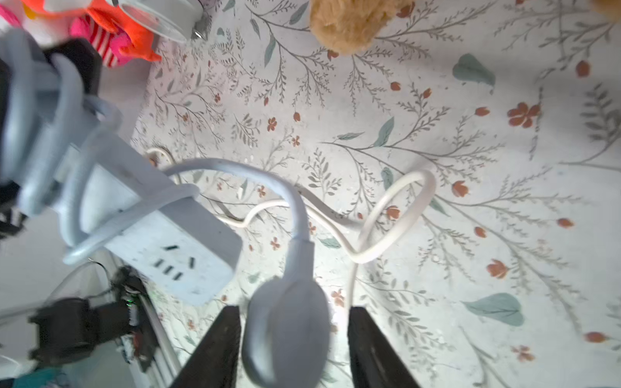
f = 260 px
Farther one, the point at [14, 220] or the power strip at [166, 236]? The point at [14, 220] is farther.
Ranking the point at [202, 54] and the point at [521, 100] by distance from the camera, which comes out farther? Probably the point at [202, 54].
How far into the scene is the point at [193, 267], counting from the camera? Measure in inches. 5.7 in or so.
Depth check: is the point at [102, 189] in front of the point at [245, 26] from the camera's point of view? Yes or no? yes
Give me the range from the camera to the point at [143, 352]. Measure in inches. Roughly 18.7 in from the viewpoint.
